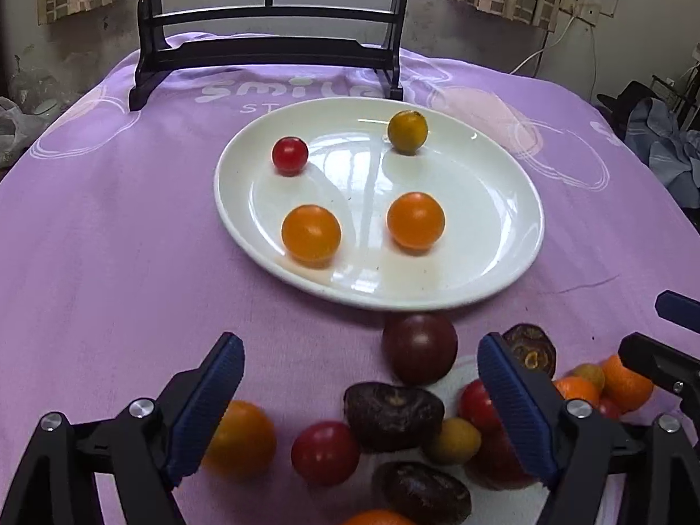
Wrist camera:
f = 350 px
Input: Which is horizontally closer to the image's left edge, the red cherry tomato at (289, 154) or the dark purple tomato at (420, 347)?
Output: The red cherry tomato
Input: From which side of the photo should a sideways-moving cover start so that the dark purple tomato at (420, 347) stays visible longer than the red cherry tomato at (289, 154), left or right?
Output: Left
